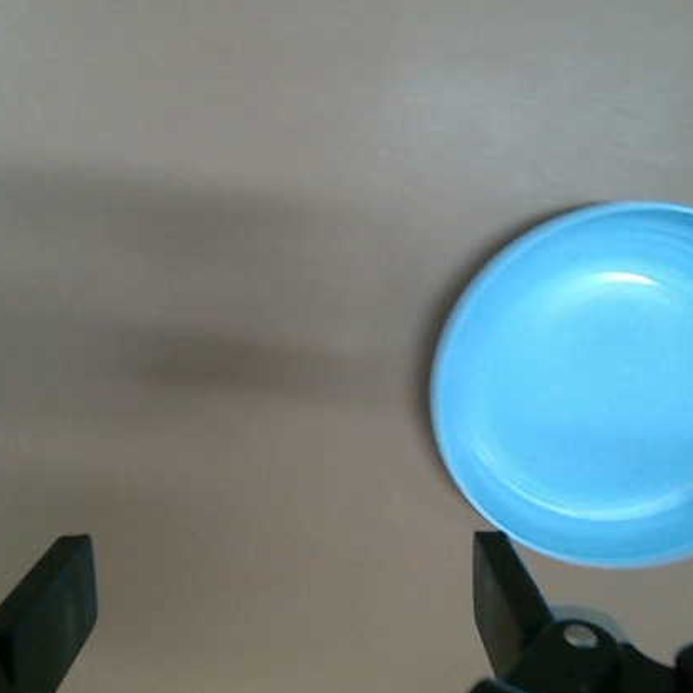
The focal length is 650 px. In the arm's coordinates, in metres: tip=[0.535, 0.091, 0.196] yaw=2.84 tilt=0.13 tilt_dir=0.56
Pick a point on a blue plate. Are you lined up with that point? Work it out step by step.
Blue plate: pixel (632, 376)
Where the gripper would land: (333, 342)
Error right in the picture ~ 0.162 m
Error up in the picture ~ -0.019 m
Picture right, in the arm's axes = (cos(yaw), sin(yaw)) = (cos(2.84), sin(2.84)) = (-0.955, 0.297)
Picture up, in the arm's axes = (-sin(yaw), cos(yaw)) = (-0.297, -0.955)
Move = error right * picture right + error up * picture up = 0.162 * (-0.955, 0.297) + (-0.019) * (-0.297, -0.955) = (-0.149, 0.066) m
New position = tip + move = (0.535, 0.091) + (-0.149, 0.066) = (0.386, 0.157) m
Distance to move = sqrt((-0.149)**2 + 0.066**2) = 0.163 m
Lined up (within 0.02 m)? 0.163 >= 0.02, so no
